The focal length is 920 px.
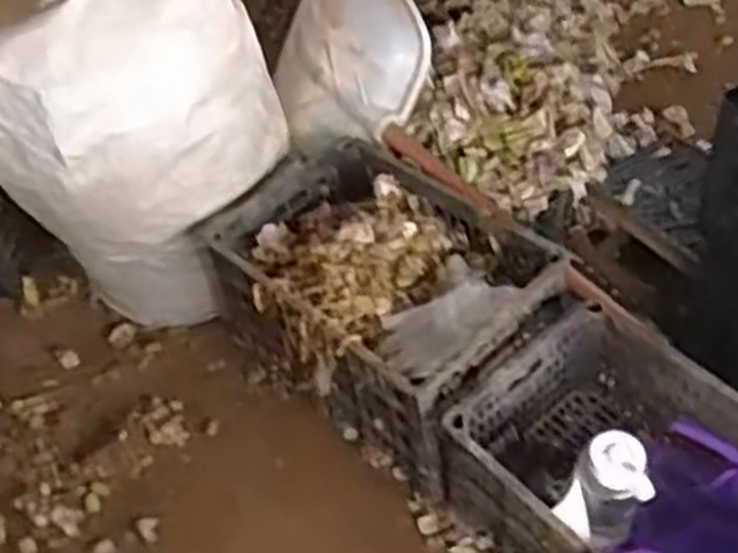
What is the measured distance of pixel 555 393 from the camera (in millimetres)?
1365

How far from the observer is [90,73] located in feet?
3.923

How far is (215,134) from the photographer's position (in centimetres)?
139.6

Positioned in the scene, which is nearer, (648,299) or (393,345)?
(393,345)

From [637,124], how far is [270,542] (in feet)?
3.629

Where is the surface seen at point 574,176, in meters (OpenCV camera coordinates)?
(0.316, -0.153, 1.406)

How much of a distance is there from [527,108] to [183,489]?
2.577 feet

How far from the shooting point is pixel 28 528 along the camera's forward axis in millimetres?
1402

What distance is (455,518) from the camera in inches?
51.00

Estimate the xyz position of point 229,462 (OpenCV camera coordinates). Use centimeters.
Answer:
(-21.6, 28.8, 141.5)

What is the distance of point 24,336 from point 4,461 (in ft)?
0.906

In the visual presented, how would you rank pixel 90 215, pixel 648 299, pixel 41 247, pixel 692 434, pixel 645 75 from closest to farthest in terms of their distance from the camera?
pixel 692 434, pixel 90 215, pixel 648 299, pixel 41 247, pixel 645 75

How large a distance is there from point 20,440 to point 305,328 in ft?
1.915

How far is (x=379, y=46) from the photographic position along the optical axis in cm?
153.2

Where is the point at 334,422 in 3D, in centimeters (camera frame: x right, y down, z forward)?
(-5.4, 22.8, 142.9)

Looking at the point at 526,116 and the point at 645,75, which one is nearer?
the point at 526,116

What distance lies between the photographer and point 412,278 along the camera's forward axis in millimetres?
1343

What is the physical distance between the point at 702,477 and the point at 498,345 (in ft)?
1.027

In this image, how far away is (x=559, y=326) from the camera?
122.6cm

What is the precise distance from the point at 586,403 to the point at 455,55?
0.613 m

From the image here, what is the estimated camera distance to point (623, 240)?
5.268ft

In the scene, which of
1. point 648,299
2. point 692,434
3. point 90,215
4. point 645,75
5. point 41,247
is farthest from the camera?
point 645,75

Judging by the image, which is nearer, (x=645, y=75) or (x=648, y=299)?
(x=648, y=299)
